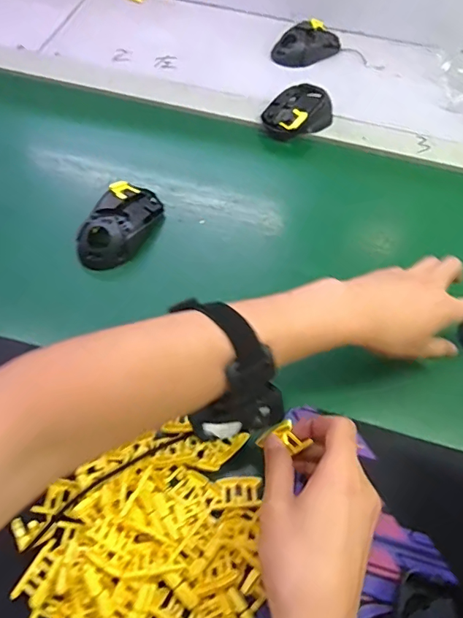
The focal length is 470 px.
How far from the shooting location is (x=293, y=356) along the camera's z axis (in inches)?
12.76

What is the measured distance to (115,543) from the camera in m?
0.346

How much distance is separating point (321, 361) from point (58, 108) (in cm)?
57.8

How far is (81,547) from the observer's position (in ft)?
1.148

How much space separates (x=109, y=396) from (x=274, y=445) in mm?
148

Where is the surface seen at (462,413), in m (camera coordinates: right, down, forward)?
(0.217, 0.098, 0.436)

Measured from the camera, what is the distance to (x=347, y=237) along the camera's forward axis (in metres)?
0.756

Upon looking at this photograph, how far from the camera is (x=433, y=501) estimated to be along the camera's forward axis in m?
0.401

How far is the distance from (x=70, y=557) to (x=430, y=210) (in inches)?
25.46

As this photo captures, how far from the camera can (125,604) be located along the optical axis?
0.336 meters

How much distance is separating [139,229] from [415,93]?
514mm

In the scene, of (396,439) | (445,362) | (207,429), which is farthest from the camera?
(445,362)

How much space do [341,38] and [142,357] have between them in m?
0.742

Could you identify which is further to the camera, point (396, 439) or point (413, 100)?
point (413, 100)

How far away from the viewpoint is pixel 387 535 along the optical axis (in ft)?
1.244

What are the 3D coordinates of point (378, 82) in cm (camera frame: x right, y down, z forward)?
(23.7, -36.6, 75.0)

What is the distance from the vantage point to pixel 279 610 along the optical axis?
274 millimetres

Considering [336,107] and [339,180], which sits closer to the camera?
[339,180]

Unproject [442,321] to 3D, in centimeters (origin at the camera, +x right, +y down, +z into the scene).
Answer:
(17.5, 1.1, 38.7)

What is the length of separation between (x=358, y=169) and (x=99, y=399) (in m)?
0.562

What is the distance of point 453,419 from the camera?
43.0cm

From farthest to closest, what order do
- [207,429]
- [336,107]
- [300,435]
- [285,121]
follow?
1. [336,107]
2. [285,121]
3. [300,435]
4. [207,429]

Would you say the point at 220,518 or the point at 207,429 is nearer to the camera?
the point at 207,429
